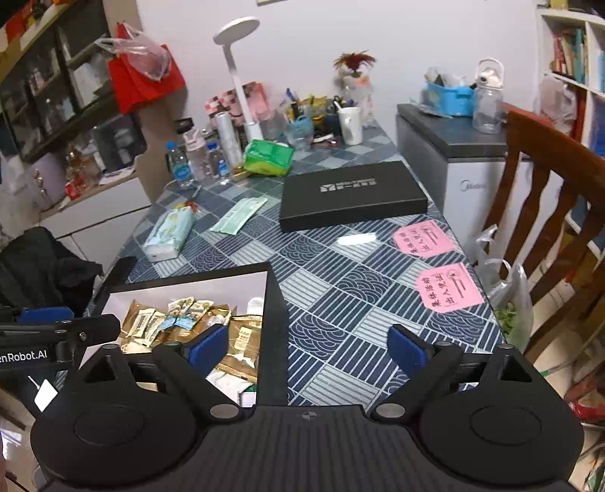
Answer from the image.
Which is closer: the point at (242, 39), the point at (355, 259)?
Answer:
the point at (355, 259)
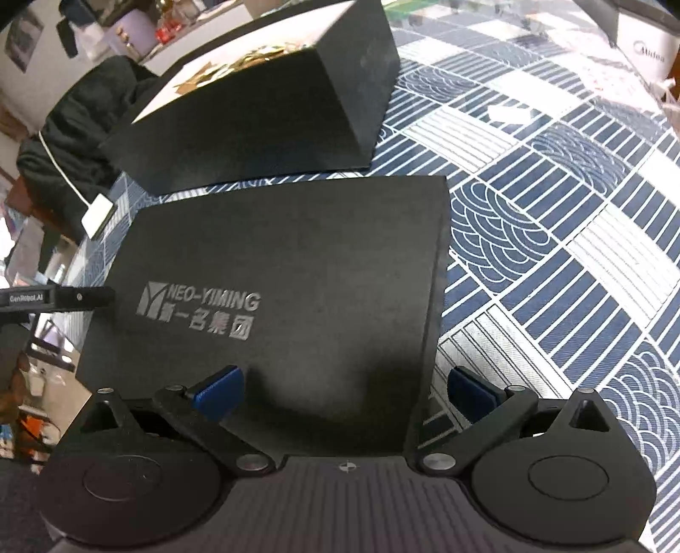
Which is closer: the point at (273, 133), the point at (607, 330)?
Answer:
the point at (607, 330)
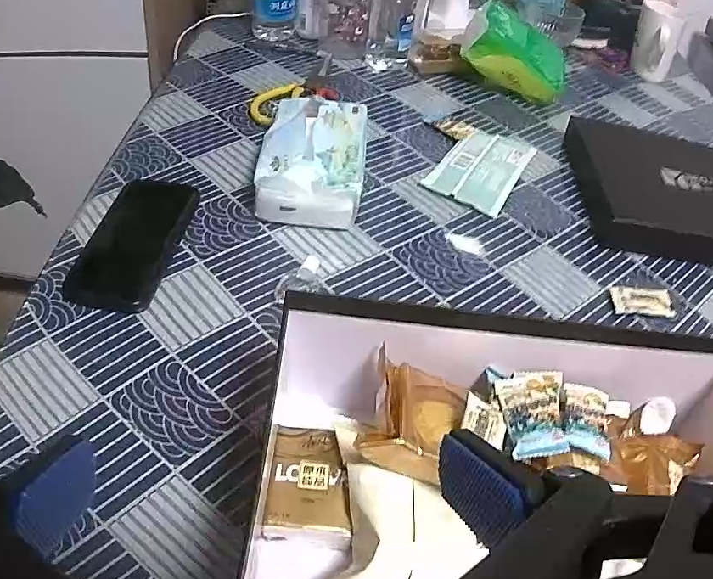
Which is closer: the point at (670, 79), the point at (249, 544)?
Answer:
the point at (249, 544)
